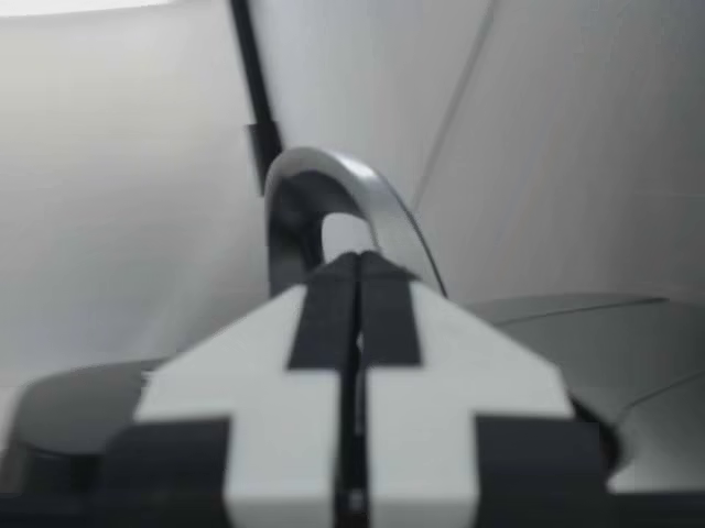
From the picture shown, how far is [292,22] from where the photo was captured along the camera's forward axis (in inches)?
24.88

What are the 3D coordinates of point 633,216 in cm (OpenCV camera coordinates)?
(14.4, -2.9, 35.4)

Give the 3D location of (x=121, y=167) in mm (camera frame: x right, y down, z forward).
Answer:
(-249, -116, 767)

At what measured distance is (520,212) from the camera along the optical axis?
0.433 m

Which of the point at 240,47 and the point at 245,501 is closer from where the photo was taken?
the point at 245,501

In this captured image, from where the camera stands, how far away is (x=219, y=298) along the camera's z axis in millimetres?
836

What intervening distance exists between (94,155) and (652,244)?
1.972 feet

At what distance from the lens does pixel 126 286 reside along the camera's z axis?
81.2 centimetres

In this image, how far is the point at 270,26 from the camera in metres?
0.678

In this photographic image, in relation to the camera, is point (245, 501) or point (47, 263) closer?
point (245, 501)

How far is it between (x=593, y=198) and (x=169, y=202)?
1.751 feet

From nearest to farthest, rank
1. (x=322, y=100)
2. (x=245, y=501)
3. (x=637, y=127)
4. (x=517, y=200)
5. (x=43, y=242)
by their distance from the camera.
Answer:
(x=245, y=501) < (x=637, y=127) < (x=517, y=200) < (x=322, y=100) < (x=43, y=242)

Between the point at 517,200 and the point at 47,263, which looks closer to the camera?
the point at 517,200

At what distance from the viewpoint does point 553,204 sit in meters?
0.404

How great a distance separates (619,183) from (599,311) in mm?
96

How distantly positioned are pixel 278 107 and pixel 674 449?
0.603 metres

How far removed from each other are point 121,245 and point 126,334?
11.1 cm

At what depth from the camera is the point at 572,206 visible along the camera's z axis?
0.391 m

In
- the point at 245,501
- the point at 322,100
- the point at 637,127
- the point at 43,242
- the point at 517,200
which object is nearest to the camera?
the point at 245,501

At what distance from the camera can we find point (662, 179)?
33.2 cm

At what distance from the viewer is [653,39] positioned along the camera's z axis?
1.030 feet

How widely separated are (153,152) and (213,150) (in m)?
0.064

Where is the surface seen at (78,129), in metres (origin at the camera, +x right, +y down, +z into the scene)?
(-0.288, -0.154, 0.746)
